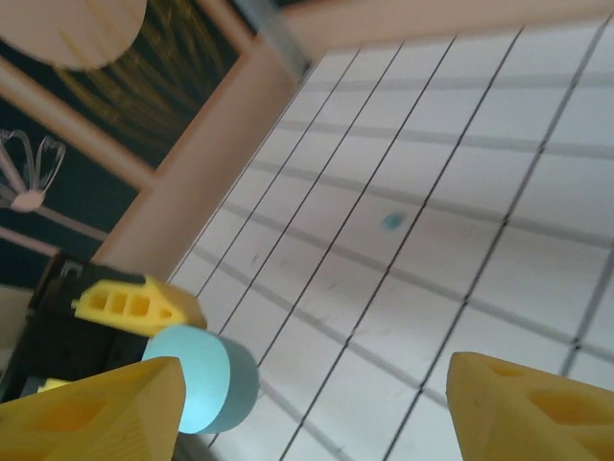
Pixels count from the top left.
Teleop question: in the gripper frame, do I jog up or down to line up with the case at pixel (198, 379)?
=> Down
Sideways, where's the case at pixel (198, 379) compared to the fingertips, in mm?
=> Left by 46 mm
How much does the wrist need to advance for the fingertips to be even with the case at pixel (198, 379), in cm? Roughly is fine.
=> 4 cm
